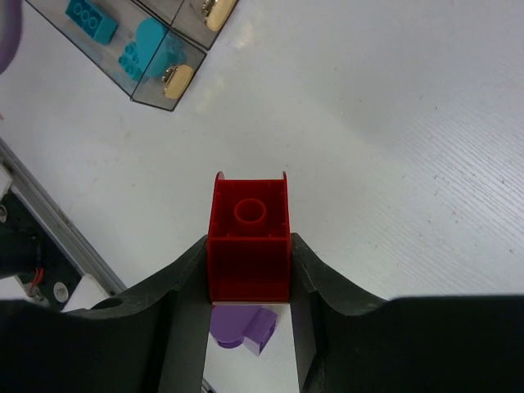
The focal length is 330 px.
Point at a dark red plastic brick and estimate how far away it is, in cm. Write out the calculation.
Pixel: (248, 237)
Endpoints: (248, 180), (248, 301)
Apparent size = 301 − 180 = 121 px
Physical size ≈ 5.1 cm
Distance from the camera = focal length × physical size ÷ apparent size = 330 × 5.1 ÷ 121 = 13.9 cm
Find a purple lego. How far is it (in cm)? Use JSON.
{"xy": [250, 325], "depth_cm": 30.6}
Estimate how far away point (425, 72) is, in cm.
27.8
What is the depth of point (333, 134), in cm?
31.2
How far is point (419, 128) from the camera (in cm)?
28.3
